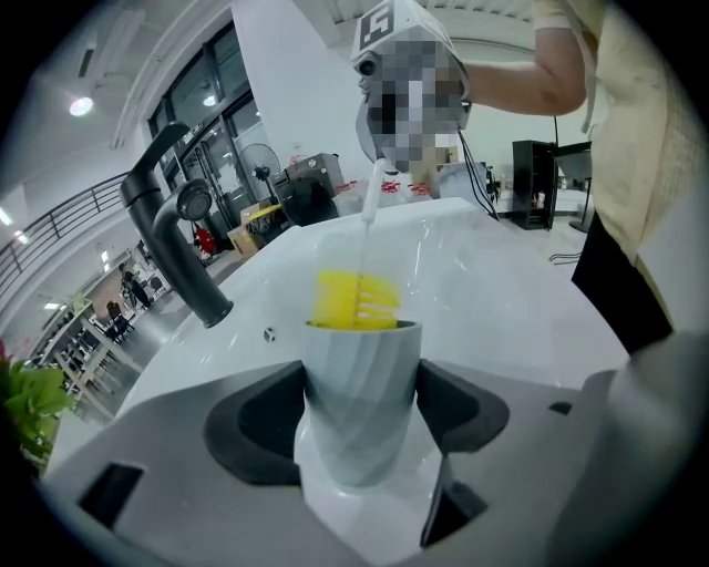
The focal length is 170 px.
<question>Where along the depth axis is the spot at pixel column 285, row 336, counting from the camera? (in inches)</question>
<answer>About 6.8 inches.</answer>
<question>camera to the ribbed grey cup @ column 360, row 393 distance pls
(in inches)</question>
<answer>Its depth is about 2.5 inches.</answer>
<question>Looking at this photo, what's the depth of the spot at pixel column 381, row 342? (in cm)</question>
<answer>Looks like 6.4 centimeters.</answer>
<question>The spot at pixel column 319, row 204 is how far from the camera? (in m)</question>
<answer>1.508 meters.</answer>
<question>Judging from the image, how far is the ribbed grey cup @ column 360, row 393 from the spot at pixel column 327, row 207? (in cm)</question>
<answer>They're about 166.7 centimeters apart.</answer>
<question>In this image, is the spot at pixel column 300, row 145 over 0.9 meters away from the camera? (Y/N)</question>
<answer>Y</answer>
